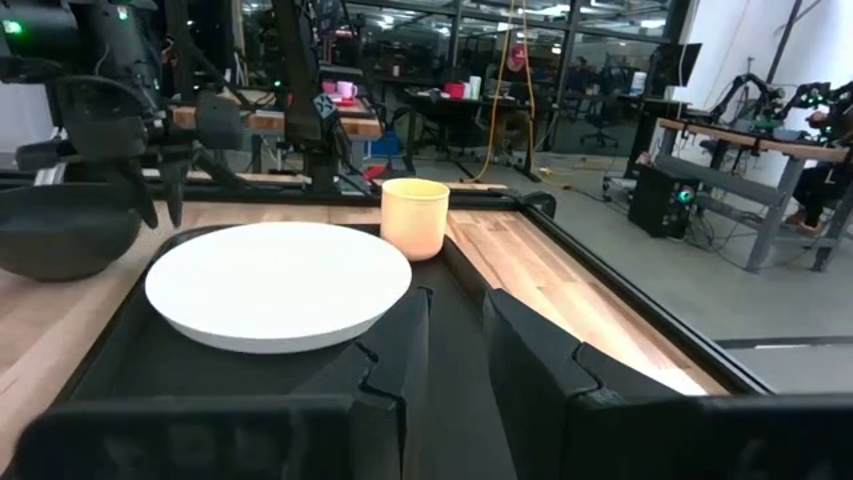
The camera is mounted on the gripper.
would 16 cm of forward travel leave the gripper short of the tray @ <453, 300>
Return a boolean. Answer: true
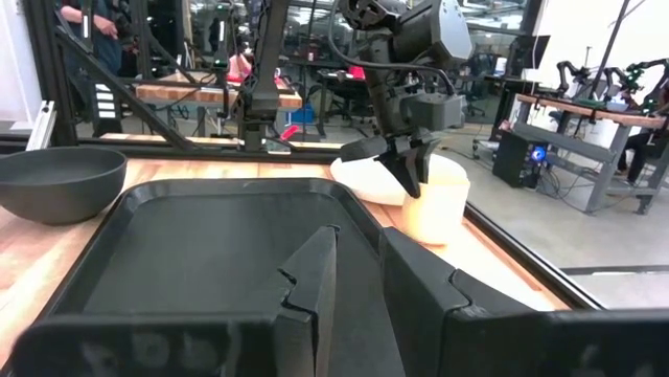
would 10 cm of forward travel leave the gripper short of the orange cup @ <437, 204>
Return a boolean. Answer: true
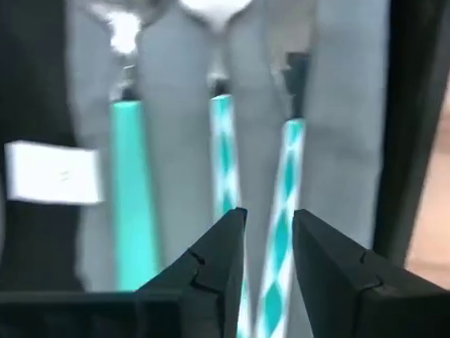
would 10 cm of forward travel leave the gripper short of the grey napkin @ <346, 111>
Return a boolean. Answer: false
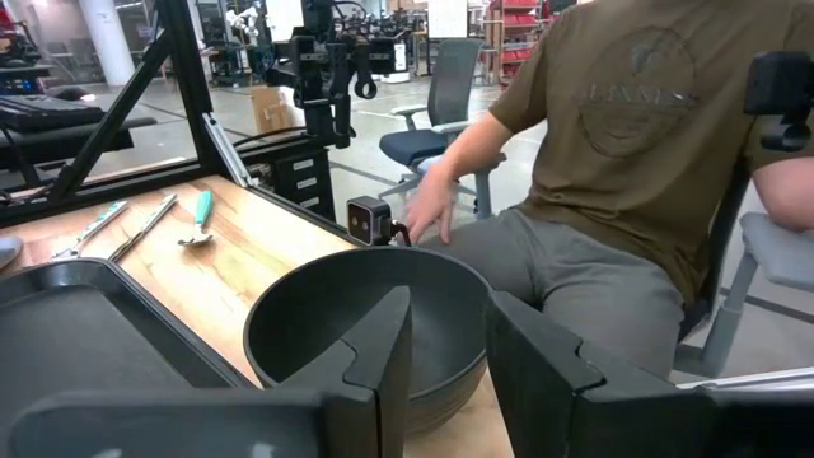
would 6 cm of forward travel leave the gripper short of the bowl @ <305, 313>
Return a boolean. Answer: true
